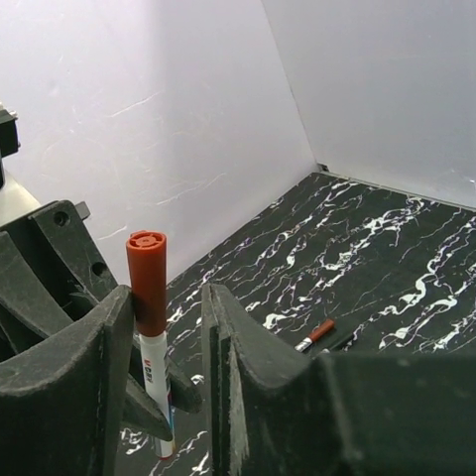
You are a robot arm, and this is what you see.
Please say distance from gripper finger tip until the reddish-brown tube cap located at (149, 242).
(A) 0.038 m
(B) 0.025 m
(B) 0.025 m
